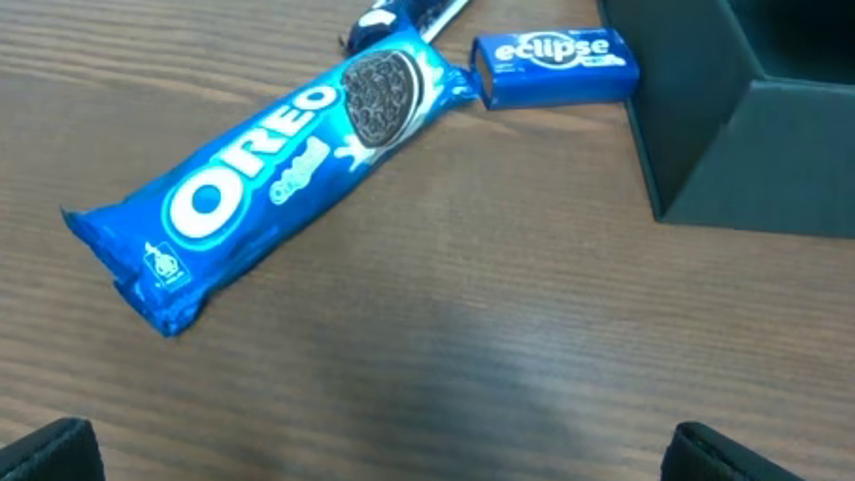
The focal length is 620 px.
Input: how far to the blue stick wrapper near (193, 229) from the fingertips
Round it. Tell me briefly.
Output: That's about 14 cm.
